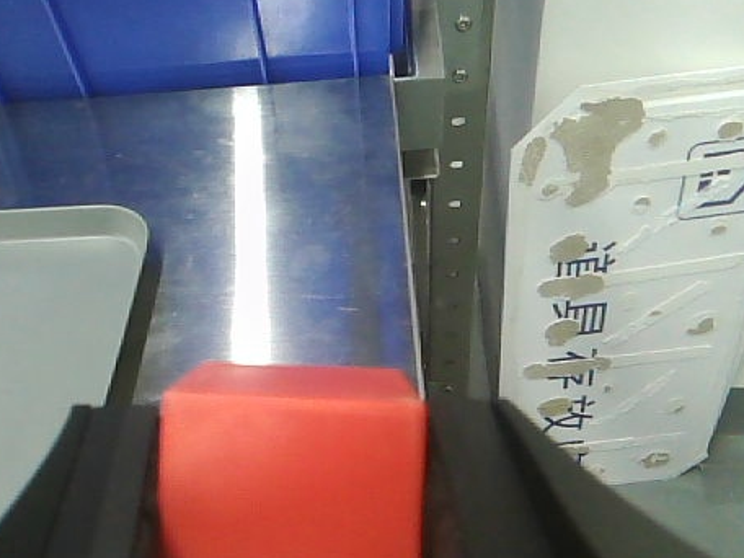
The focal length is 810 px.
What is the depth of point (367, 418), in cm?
9.9
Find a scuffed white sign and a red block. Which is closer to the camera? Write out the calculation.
Scuffed white sign: at (632, 268), depth ≈ 94.6 cm
Red block: at (292, 480), depth ≈ 9.9 cm
Depths: 9.9 < 94.6
Answer: red block
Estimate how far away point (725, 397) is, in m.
1.11
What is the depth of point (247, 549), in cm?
10.0
